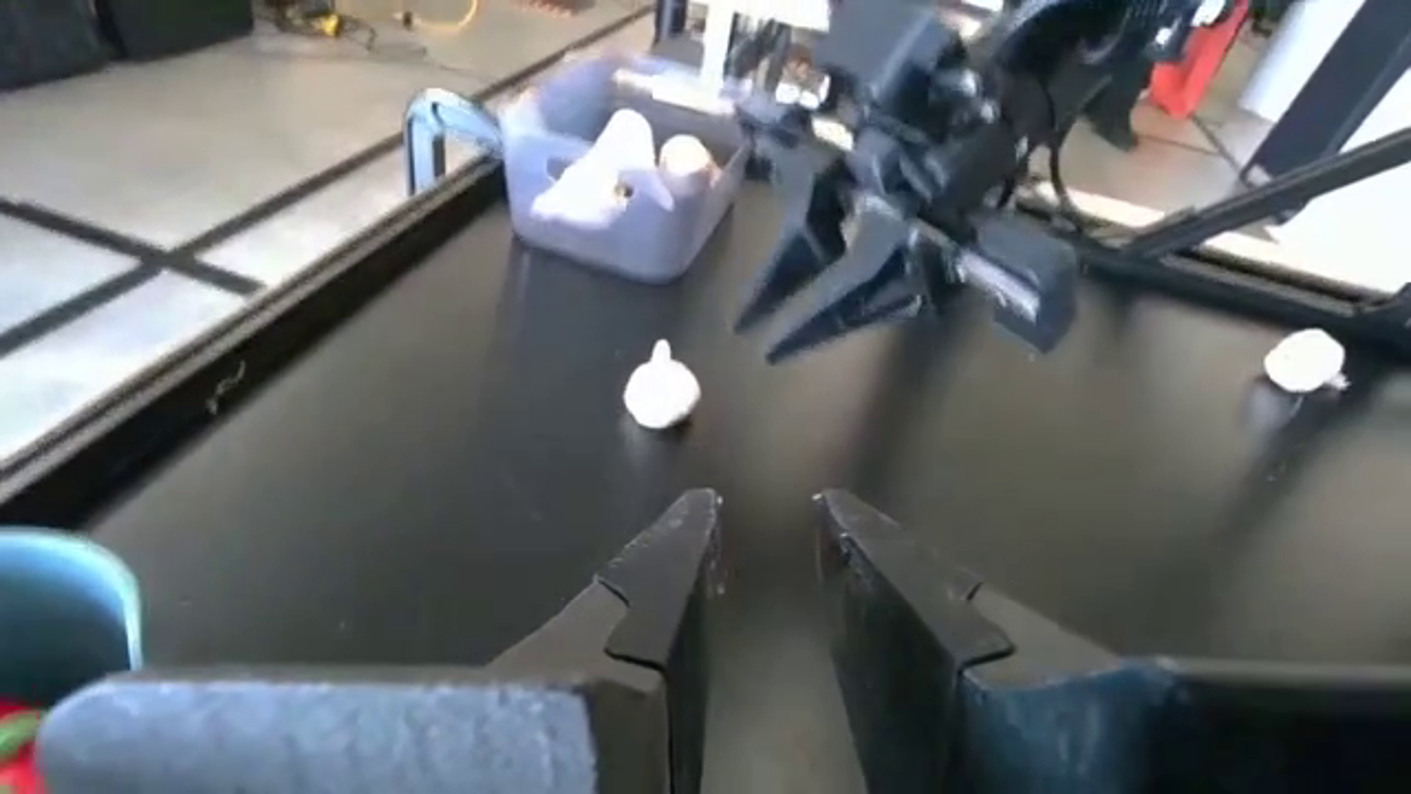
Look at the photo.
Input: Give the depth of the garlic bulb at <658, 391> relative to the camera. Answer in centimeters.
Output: 35.9
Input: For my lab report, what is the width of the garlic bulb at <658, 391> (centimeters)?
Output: 3.7
